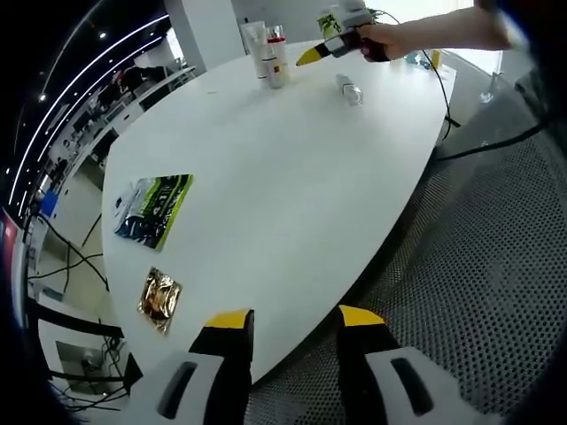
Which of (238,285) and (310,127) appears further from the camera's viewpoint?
(310,127)

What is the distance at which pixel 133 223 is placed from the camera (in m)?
0.22

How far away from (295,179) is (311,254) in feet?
0.29

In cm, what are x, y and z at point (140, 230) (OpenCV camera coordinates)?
(-21.9, 0.9, 20.5)

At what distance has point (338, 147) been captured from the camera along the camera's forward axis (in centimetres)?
21.9

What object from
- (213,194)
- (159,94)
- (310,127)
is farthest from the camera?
(159,94)

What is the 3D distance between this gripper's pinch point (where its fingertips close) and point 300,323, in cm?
3.1

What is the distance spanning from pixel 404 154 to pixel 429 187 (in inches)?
2.14

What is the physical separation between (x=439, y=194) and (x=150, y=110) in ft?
3.65

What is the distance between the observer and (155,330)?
0.14 meters

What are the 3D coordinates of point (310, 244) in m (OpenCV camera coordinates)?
(0.016, 0.018, 0.164)

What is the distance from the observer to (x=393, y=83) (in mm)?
330

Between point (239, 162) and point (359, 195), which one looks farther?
point (239, 162)

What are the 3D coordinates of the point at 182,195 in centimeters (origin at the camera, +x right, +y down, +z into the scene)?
(-14.8, -3.9, 22.1)

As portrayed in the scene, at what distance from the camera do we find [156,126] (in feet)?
1.34

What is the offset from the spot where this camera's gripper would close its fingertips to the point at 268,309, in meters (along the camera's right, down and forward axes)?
(-0.016, 0.020, 0.018)

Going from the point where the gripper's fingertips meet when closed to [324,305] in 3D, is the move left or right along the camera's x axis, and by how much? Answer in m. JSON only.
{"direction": "right", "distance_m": 0.029}

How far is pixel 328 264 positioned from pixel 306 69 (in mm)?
562

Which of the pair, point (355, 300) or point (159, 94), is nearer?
point (355, 300)

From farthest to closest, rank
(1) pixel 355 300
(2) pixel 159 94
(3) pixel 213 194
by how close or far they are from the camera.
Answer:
(2) pixel 159 94 → (3) pixel 213 194 → (1) pixel 355 300

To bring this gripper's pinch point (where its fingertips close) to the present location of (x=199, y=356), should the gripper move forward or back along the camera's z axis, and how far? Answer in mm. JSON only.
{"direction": "back", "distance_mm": 69}

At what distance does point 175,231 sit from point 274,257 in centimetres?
13.0

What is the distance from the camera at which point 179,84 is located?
1.92 meters

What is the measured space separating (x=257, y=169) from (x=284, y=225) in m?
0.09

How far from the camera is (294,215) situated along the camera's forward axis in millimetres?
181

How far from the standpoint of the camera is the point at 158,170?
27.1 cm

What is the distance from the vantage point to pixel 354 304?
141mm
